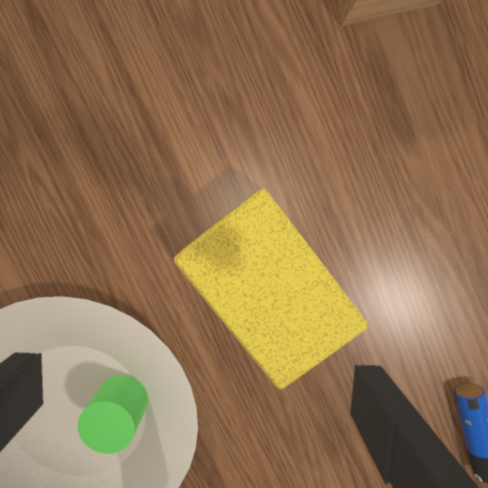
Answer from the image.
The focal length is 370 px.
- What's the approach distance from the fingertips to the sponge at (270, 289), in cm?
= 8.8
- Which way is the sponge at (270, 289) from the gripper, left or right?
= right
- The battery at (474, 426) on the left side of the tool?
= No
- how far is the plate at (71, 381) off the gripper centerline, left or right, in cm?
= left by 10.2
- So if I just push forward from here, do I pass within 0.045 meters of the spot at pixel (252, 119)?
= No
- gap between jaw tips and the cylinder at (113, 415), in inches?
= 5.1
